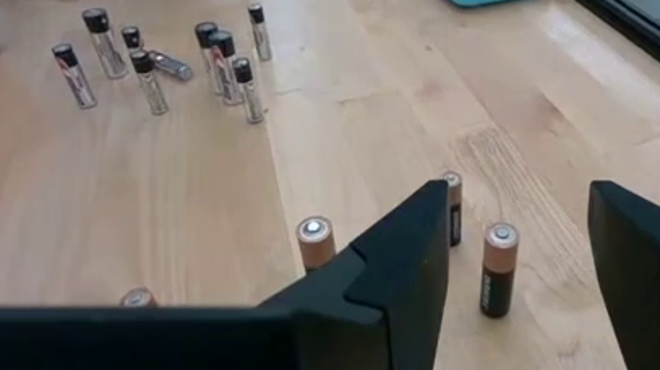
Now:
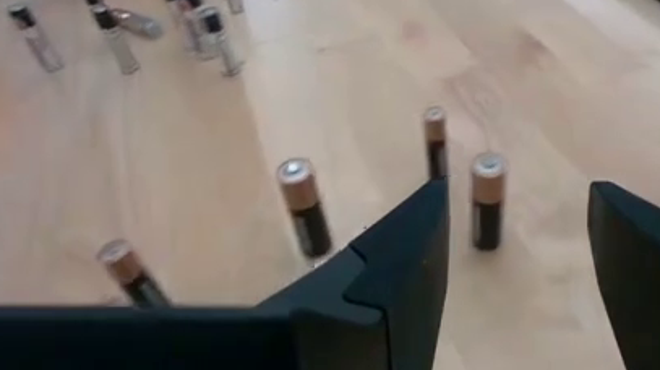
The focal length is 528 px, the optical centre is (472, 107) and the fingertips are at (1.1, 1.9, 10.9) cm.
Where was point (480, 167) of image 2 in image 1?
[494, 237]
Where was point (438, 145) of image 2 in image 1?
[454, 209]
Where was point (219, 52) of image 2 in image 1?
[246, 99]
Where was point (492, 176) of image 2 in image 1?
[504, 246]
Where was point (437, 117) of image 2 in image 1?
[454, 183]
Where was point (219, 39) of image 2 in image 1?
[248, 88]
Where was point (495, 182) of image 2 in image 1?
[507, 253]
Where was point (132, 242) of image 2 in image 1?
[151, 290]
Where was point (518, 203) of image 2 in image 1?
[527, 273]
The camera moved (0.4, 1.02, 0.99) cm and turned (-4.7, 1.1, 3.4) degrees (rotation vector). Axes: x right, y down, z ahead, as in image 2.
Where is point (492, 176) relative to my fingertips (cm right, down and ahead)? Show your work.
Match in image 1: (504, 246)
Lens distortion: small
Without the rotation = (504, 246) rotated by (4.7, -1.1, -3.4) degrees = (500, 199)
Shift in y = 199 - 176 = 23 px
Pixels from centre = 199 - 107 = 92 px
Depth = (focal length * move down - pixels from centre * move ahead) / shift = (528 * 1.02 - 92 * 0.99) / 23 = (538.56 - 91.08) / 23 = 447.48 / 23 = 19.5 cm
Right of the camera = (x - centre x) * depth / focal length = (492 - 472) * 19.5 / 528 = 0.7 cm
Down from the camera = (y - centre y) * depth / focal length = (176 - 107) * 19.5 / 528 = 2.5 cm
Offset = (right, down, depth) - fingertips = (0.7, 2.5, 19.5) - (1.1, 1.9, 10.9) = (-0.4, 0.6, 8.6) cm
Would the fingertips close on that exact spot? no
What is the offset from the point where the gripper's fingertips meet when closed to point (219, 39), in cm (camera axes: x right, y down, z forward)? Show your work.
Match in image 1: (248, 88)
Lens distortion: small
Without the rotation = (248, 88) rotated by (4.7, -1.1, -3.4) degrees = (233, 58)
Shift in y = 58 - 39 = 19 px
Pixels from centre = 58 - 107 = -49 px
Depth = (focal length * move down - pixels from centre * move ahead) / shift = (528 * 1.02 - (-49) * 0.99) / 19 = (538.56 - (-48.51)) / 19 = 587.07 / 19 = 30.9 cm
Right of the camera = (x - centre x) * depth / focal length = (219 - 472) * 30.9 / 528 = -14.8 cm
Down from the camera = (y - centre y) * depth / focal length = (39 - 107) * 30.9 / 528 = -4.0 cm
Offset = (right, down, depth) - fingertips = (-14.8, -4.0, 30.9) - (1.1, 1.9, 10.9) = (-15.9, -5.9, 20.0) cm
Would the fingertips close on that exact spot? no
